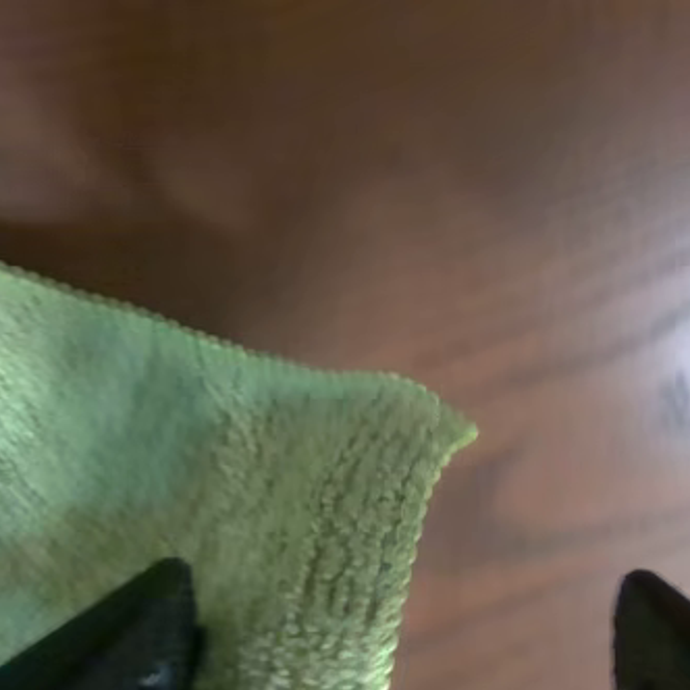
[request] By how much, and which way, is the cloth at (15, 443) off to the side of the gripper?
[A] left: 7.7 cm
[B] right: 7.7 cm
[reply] [A] left: 7.7 cm
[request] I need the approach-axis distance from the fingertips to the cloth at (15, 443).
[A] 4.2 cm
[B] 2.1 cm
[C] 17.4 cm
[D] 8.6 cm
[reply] [A] 4.2 cm
